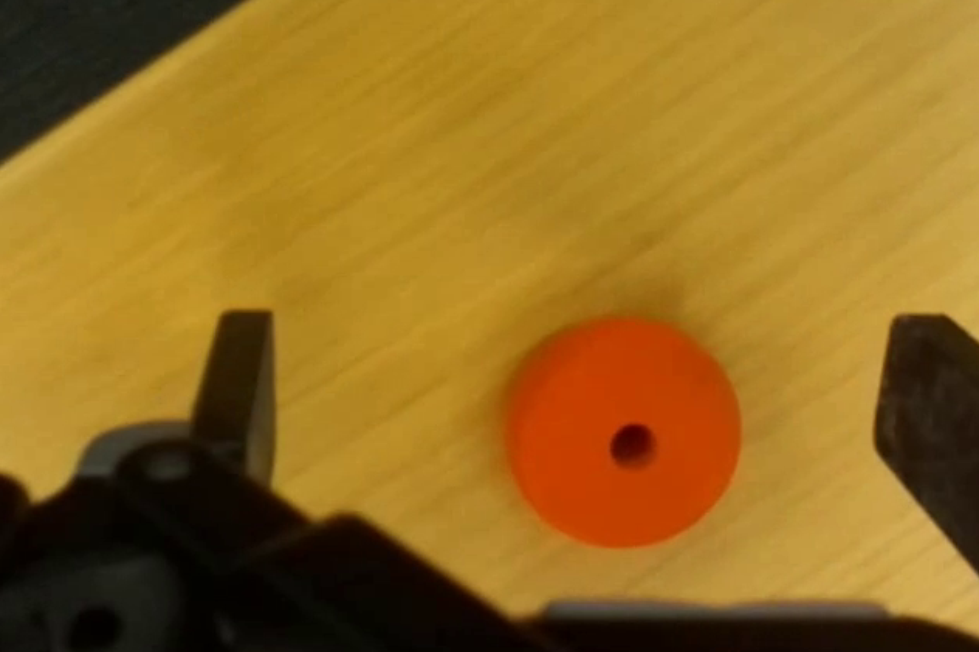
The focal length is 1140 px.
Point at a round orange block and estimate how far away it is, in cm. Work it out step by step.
Location: (620, 408)
Edges: (507, 432), (739, 432)
Span in pixels = 739 − 507 = 232 px
Real span ≈ 3.7 cm
Depth = focal length × real span / span in pixels = 1140 × 3.7 / 232 = 18.2 cm
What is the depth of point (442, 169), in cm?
17.6
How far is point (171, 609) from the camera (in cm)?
11.5
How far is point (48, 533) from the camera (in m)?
0.111
